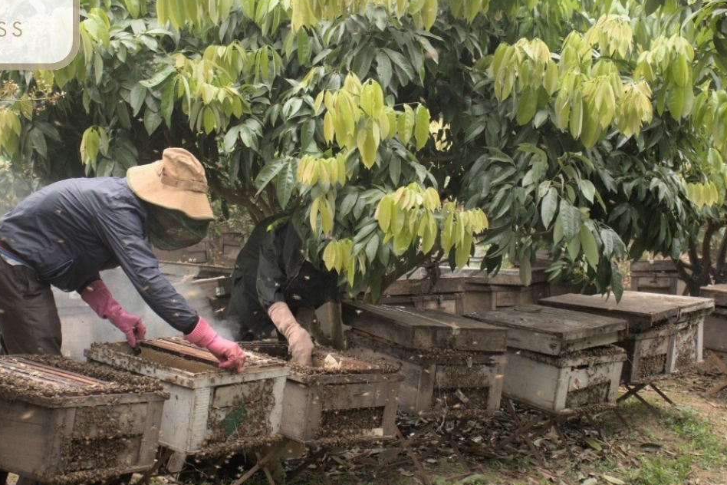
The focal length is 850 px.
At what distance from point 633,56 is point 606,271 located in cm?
138

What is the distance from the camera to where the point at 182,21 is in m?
4.65

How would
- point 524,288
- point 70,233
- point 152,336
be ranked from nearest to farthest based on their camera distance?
point 70,233 → point 152,336 → point 524,288

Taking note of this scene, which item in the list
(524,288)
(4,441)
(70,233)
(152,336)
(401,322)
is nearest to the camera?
(4,441)

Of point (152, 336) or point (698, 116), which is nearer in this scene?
point (698, 116)

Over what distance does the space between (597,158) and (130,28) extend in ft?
10.2

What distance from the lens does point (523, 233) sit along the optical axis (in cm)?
531

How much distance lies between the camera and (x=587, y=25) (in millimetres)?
5751

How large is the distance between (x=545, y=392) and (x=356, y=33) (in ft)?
8.44

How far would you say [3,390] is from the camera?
325 cm

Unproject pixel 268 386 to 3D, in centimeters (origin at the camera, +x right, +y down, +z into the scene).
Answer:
(-45, 68, 398)

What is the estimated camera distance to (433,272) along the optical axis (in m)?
6.60

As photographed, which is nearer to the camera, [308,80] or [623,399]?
[308,80]

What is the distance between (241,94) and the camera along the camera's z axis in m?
5.07

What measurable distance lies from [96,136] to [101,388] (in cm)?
216

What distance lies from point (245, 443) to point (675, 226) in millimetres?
3584

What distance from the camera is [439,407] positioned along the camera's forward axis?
4968mm

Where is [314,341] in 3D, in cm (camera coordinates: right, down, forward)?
(-31, 63, 540)

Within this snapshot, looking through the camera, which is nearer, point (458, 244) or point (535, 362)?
point (458, 244)

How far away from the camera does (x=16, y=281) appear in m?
4.24

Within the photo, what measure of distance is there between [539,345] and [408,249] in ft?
3.63

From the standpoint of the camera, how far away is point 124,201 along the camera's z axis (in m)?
4.15

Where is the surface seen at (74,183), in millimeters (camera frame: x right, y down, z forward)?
(-1455, -295, 4282)
